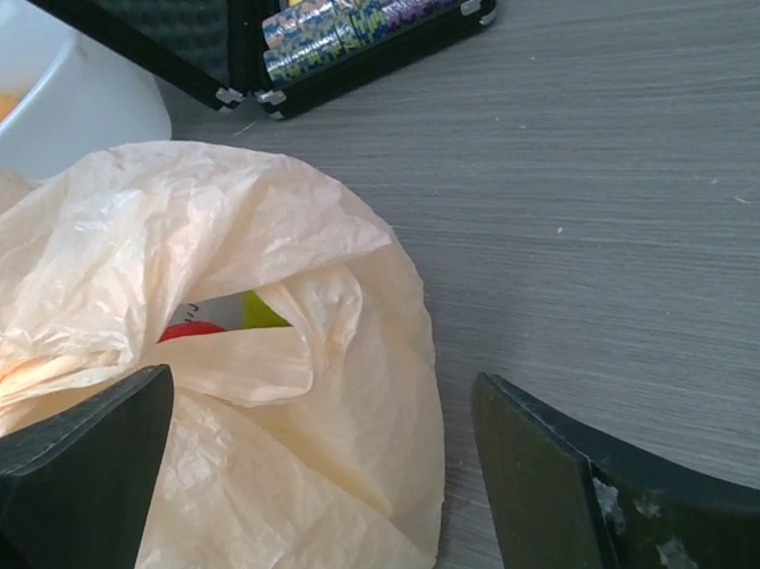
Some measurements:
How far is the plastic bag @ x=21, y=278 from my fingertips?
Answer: 9.5 centimetres.
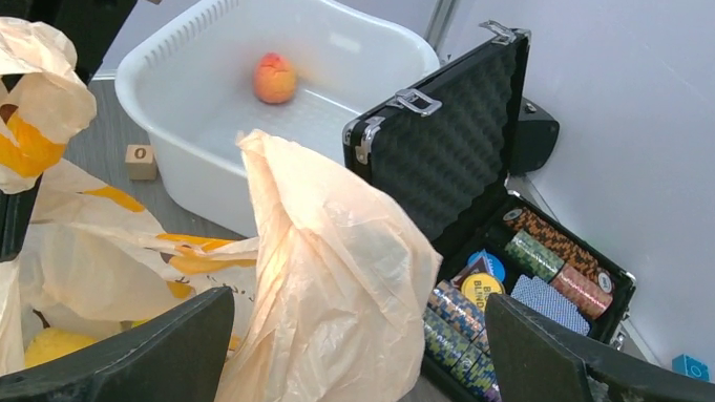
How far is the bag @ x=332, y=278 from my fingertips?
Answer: 1.0 centimetres.
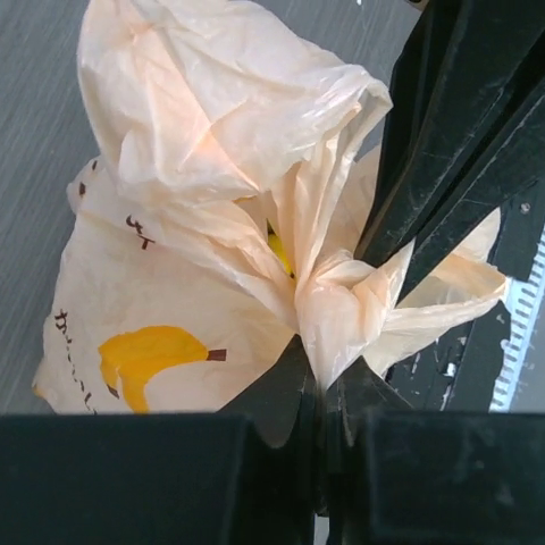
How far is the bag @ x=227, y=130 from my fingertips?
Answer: 7.4 centimetres.
